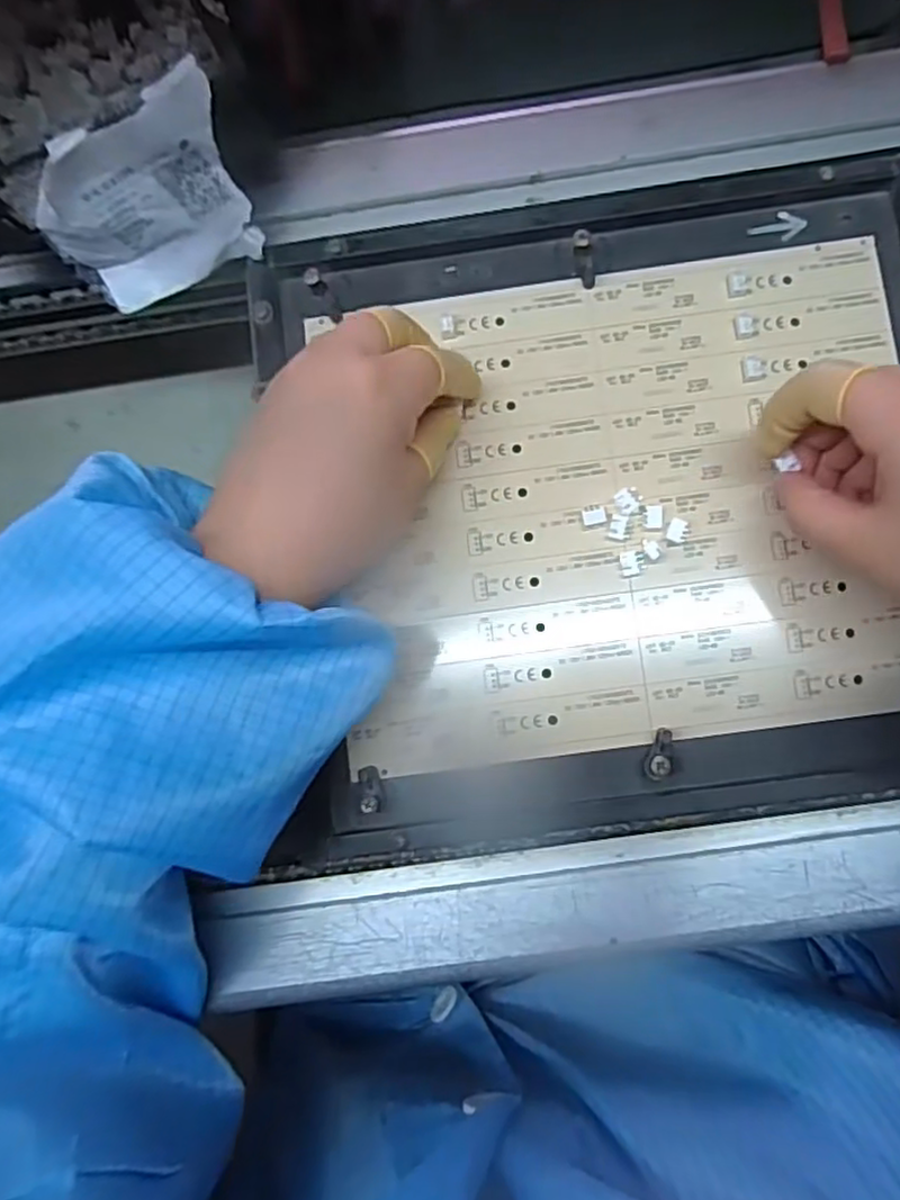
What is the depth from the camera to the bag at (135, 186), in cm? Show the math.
Opposite edges: (43, 236), (220, 154)
True size across the line of sight ≈ 7.9 cm
Apparent size = √((220 - 43)² + (236 - 154)²) = 195 px
Focal length ≈ 730 px
Depth = focal length × true size / apparent size = 730 × 7.9 / 195 = 29.6 cm
